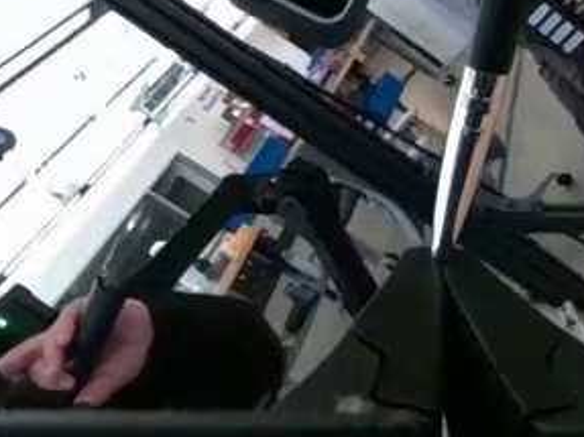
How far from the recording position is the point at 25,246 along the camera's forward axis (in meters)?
4.705

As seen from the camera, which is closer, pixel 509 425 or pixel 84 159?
pixel 509 425

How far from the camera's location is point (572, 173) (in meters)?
2.802

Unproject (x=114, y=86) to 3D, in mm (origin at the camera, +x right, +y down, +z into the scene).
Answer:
(-1269, -973, 4957)

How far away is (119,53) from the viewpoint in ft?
16.214

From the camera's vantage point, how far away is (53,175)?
15.687 ft

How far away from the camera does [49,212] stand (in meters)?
4.781

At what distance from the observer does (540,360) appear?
0.067 m

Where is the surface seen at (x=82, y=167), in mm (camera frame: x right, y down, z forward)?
(-1457, -372, 4884)

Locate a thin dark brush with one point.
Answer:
(489, 9)

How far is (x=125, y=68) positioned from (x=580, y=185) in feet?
11.446

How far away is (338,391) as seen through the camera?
63 mm

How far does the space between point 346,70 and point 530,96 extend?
86.48 inches

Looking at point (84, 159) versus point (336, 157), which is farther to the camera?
point (84, 159)

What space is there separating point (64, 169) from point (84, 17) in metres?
1.374

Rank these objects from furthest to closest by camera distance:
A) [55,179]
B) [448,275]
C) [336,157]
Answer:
1. [55,179]
2. [336,157]
3. [448,275]

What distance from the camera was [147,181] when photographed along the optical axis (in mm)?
5256

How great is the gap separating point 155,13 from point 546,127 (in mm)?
3161
